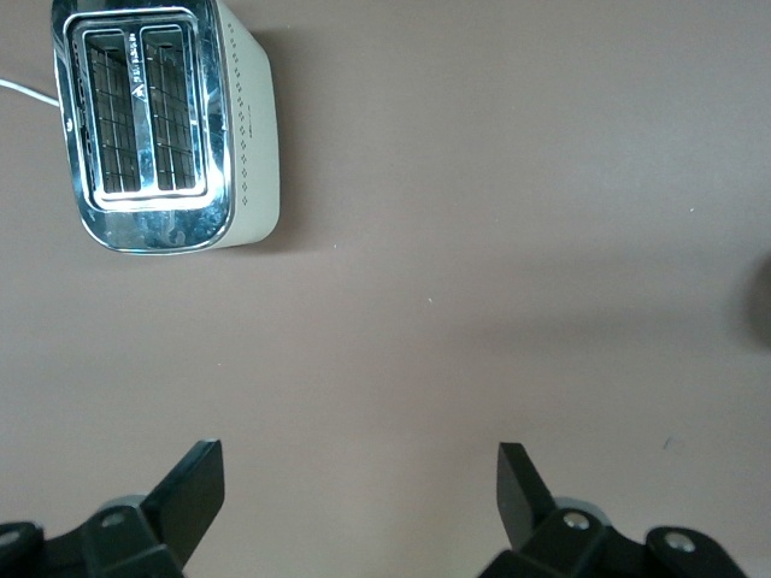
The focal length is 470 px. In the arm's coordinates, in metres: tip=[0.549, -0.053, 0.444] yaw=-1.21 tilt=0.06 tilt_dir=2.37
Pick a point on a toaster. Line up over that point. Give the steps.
Toaster: at (164, 127)
Where the gripper would land: (399, 303)
Offset right in the image: about -0.216 m
Offset up in the image: about 0.193 m
Image right, in the arm's axes = (cos(yaw), sin(yaw)) = (cos(-1.21), sin(-1.21)) = (0.353, -0.936)
Image up, in the arm's axes = (-sin(yaw), cos(yaw)) = (0.936, 0.353)
Move = offset right * image right + offset up * image up = -0.216 * (0.353, -0.936) + 0.193 * (0.936, 0.353) = (0.104, 0.270) m
Target = tip + move = (0.549, -0.053) + (0.104, 0.270) = (0.653, 0.217) m
Distance to move = sqrt(0.104^2 + 0.270^2) = 0.289 m
Lined up to begin with (within 0.02 m)? 0.289 >= 0.02, so no
